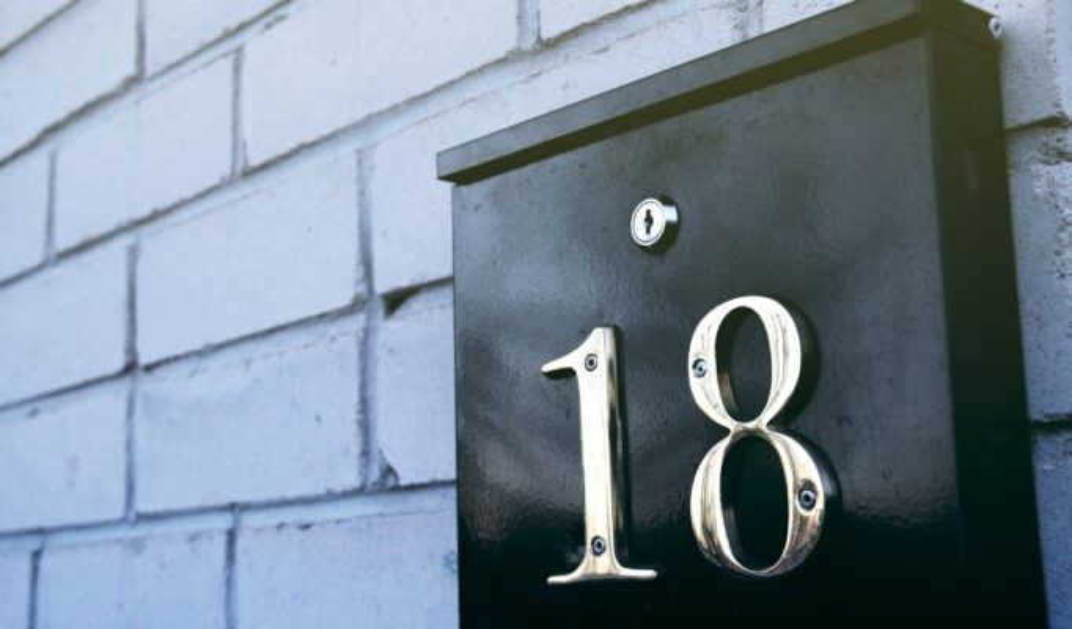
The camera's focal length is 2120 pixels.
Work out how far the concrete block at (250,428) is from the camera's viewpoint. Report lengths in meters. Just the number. 1.115
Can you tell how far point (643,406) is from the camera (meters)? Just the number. 0.815
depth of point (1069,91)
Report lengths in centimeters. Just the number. 78.1
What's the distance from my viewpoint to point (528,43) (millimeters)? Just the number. 978
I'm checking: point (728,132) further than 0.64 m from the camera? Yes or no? yes
